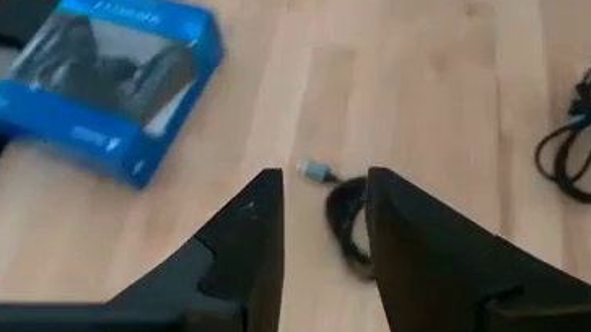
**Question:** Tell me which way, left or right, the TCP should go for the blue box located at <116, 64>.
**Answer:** left

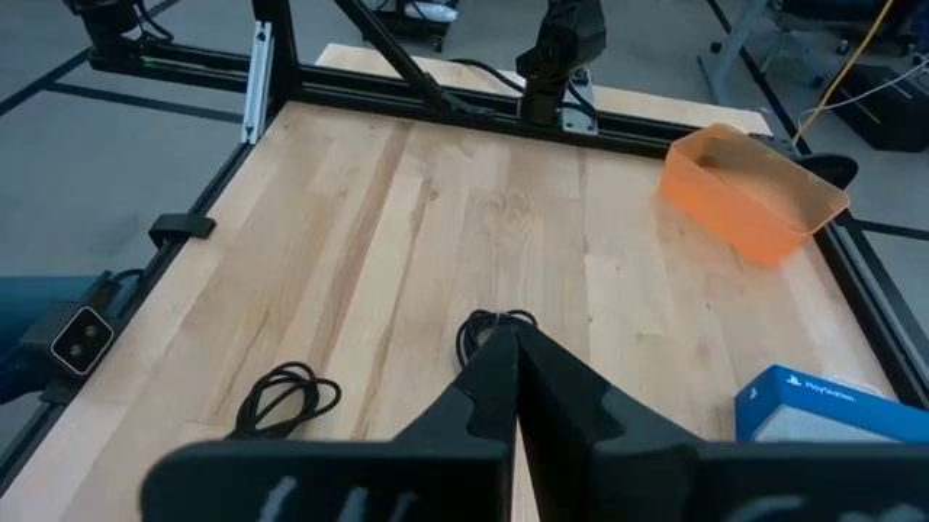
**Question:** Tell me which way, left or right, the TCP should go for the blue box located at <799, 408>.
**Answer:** right

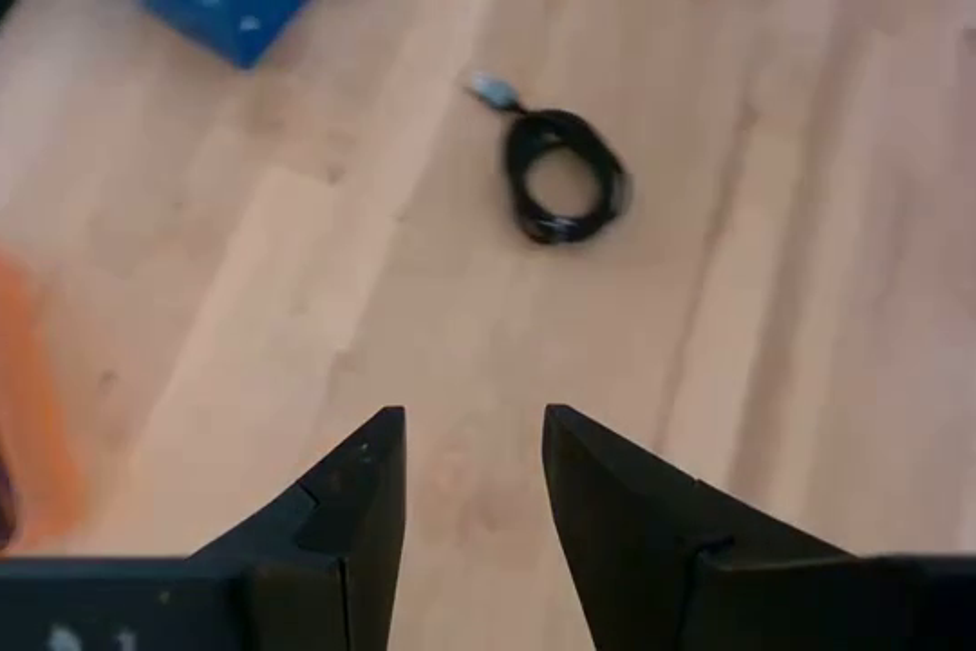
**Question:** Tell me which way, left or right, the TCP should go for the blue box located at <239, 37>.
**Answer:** left

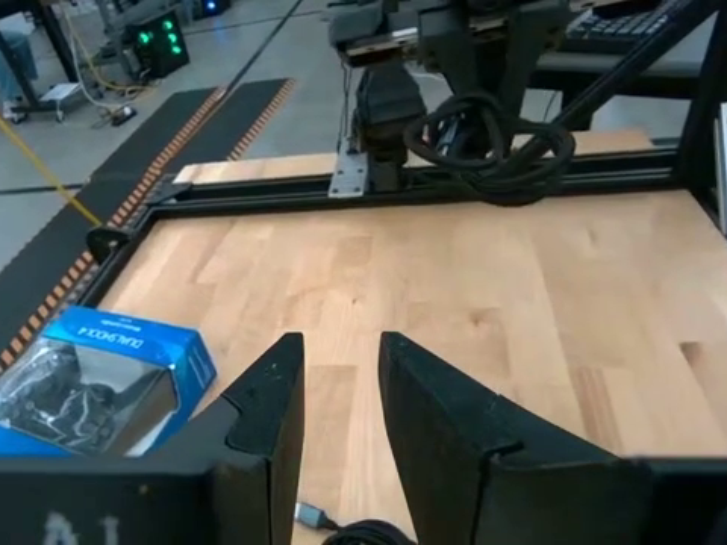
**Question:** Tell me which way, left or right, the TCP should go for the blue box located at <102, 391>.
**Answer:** left

